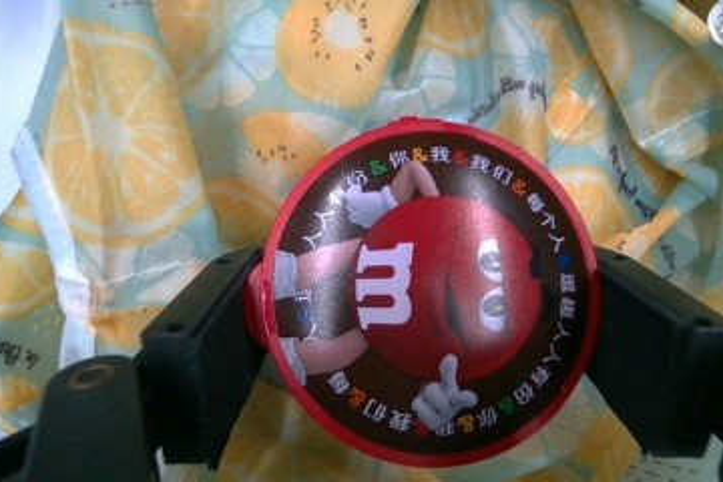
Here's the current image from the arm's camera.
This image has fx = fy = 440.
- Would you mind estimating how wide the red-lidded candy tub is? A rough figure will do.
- 6 centimetres
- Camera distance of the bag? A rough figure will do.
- 16 centimetres
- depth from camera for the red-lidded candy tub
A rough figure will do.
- 8 centimetres
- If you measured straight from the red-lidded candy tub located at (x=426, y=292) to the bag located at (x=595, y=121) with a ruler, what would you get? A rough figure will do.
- 12 centimetres
